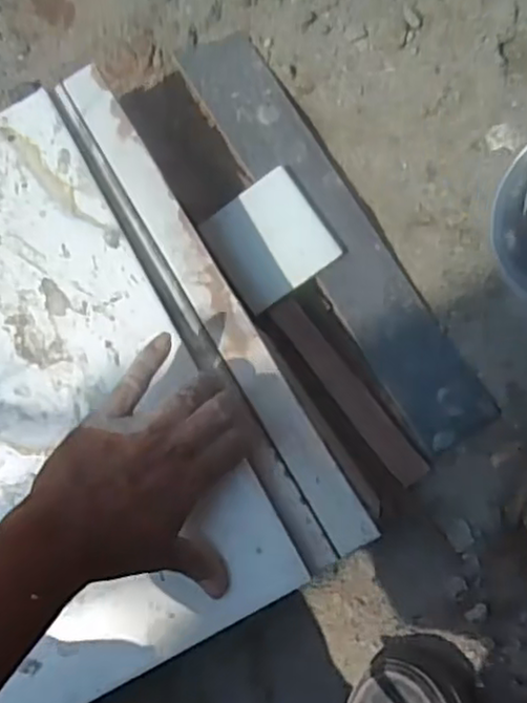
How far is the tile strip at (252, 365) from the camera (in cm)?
51.0
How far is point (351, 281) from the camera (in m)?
0.563
